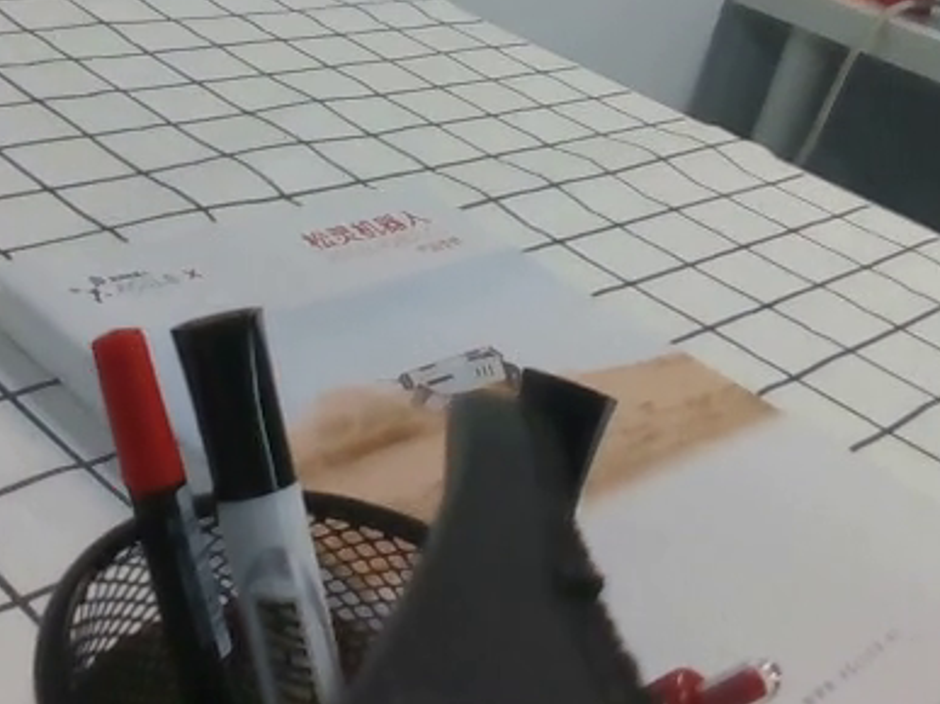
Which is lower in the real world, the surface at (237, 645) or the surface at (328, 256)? surface at (328, 256)
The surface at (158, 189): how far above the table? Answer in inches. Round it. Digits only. 0
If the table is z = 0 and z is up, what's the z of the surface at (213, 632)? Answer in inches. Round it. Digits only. 3
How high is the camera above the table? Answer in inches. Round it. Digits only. 10
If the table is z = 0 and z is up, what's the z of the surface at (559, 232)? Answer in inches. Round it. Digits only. 0
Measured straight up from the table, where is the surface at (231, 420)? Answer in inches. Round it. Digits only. 5
